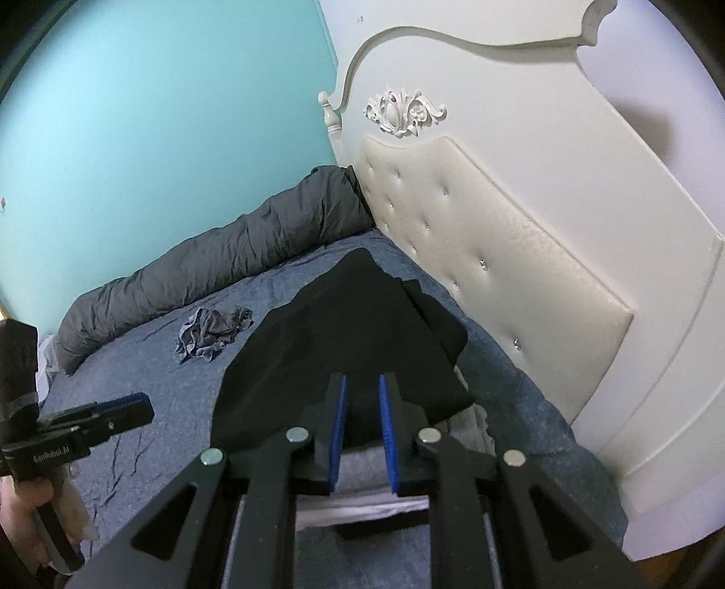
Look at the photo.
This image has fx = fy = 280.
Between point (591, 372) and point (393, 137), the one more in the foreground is point (591, 372).
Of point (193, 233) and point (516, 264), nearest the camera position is point (516, 264).
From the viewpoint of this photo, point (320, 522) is 23.1 cm away.
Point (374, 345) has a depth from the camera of 23.1 cm.
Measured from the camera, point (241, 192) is 105.9 cm away.
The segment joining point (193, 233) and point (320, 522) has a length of 125.6 cm.
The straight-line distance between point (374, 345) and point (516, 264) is 22.8 cm.
